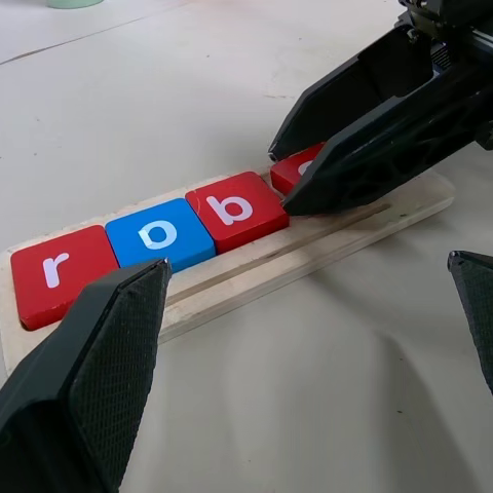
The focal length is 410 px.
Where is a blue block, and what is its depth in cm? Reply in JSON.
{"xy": [168, 231], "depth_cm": 14.0}
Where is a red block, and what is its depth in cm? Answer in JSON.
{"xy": [52, 271], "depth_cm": 12.8}
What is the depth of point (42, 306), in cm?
11.8
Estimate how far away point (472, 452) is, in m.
0.098
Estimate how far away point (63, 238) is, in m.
0.139
